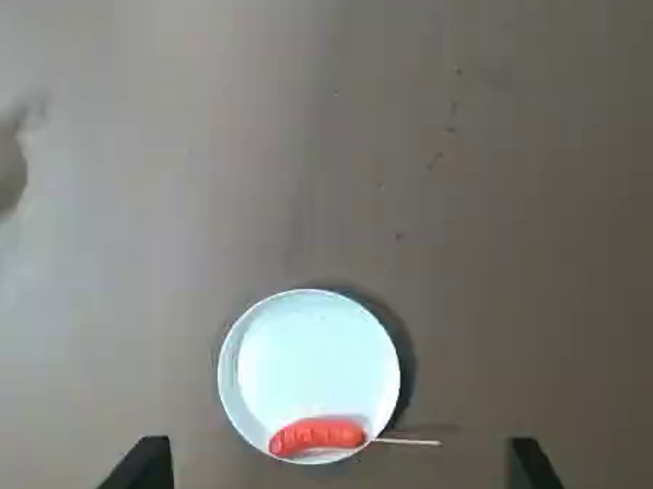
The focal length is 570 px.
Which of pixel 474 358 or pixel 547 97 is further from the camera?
pixel 474 358

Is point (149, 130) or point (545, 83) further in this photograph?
point (149, 130)

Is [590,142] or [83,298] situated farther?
[83,298]

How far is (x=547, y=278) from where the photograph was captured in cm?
55.8

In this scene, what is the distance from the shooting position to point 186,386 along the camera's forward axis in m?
0.60

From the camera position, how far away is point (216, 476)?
2.008ft

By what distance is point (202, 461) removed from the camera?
61.1 centimetres

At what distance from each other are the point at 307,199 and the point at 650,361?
1.283 feet

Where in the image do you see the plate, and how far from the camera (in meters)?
[310, 356], 0.585 meters

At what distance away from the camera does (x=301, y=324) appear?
1.910 ft

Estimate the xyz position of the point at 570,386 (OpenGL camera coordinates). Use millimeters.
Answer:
(254, -148, -567)

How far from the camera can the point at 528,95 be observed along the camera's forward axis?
21.29 inches

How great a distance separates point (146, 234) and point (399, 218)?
0.26 meters

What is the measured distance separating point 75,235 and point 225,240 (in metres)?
0.15

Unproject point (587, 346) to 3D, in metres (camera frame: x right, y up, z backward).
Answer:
(0.270, -0.106, -0.561)

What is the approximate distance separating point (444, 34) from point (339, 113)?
128 mm

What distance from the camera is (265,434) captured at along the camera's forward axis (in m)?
0.59

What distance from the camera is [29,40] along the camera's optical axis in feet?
1.90
